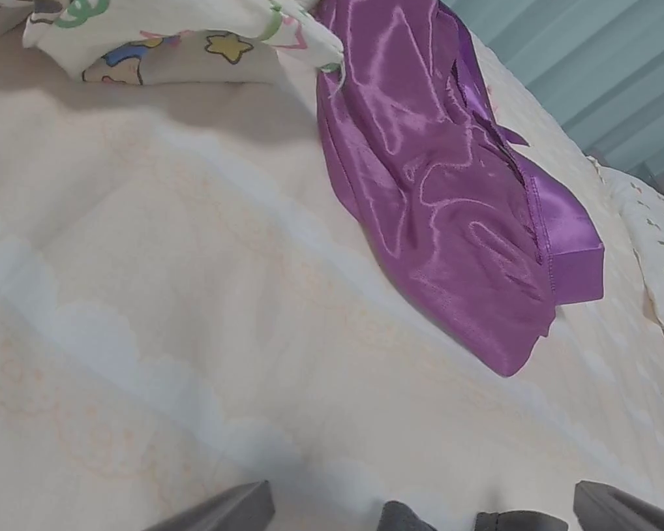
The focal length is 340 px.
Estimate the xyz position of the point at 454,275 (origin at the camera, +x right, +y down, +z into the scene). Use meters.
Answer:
(0.051, 0.003, 0.138)

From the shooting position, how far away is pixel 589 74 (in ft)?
3.16

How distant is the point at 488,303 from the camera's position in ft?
0.46

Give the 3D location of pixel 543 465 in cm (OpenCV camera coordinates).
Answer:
(10.0, 9.7, 12.4)

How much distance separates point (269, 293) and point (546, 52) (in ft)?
4.69

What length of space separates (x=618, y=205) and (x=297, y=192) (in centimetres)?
86.7

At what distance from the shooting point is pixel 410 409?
0.365 ft

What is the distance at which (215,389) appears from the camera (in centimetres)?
8.8

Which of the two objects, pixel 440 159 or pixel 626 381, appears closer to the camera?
pixel 440 159

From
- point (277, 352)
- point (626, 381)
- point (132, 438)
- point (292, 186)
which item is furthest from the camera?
point (626, 381)

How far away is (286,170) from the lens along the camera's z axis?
0.15 metres

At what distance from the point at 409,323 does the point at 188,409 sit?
0.288ft

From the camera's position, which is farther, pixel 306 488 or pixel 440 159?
pixel 440 159

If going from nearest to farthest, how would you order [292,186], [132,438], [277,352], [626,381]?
1. [132,438]
2. [277,352]
3. [292,186]
4. [626,381]

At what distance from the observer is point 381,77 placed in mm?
168

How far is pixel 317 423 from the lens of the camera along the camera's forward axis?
3.74 inches

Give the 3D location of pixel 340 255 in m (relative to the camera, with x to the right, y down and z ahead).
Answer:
(0.003, -0.004, 0.136)

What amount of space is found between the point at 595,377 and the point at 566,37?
1336mm

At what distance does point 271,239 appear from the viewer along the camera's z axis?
12.4 centimetres

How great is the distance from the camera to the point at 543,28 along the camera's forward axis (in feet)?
3.15

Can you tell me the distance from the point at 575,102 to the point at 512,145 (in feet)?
3.64

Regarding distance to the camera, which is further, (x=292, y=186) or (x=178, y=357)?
(x=292, y=186)
